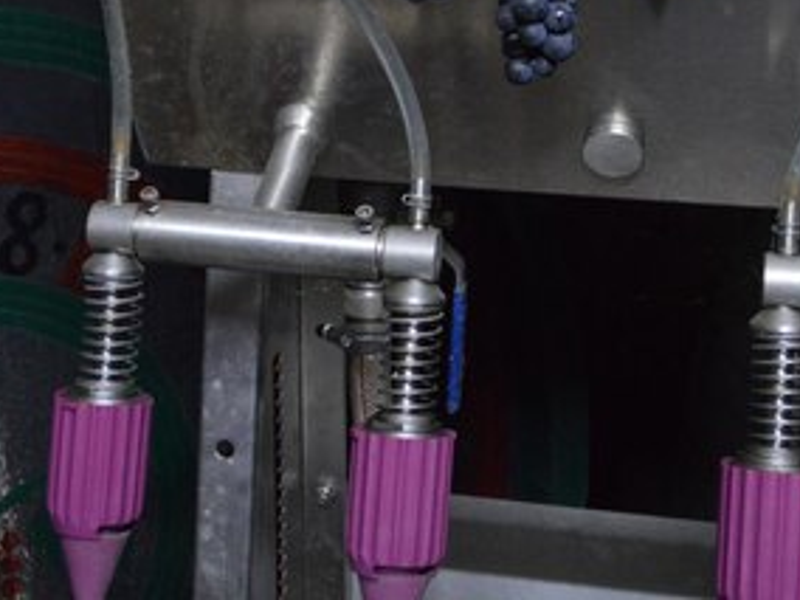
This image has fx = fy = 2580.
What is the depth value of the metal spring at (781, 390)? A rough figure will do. approximately 96 centimeters
